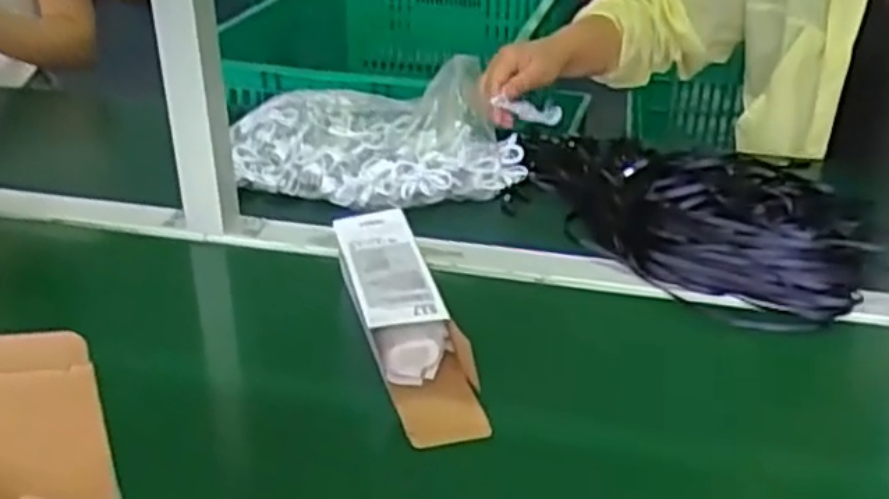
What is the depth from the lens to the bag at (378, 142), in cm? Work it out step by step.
Opposite edges: (236, 179), (492, 123)
True span parallel to the image plane ~ 28.2 cm
Span in pixels = sqrt((492 - 236)**2 + (179 - 123)**2) = 262 px
Focal length ~ 890 px
Distance = focal length * true span / span in pixels = 890 * 28.2 / 262 = 95.8 cm
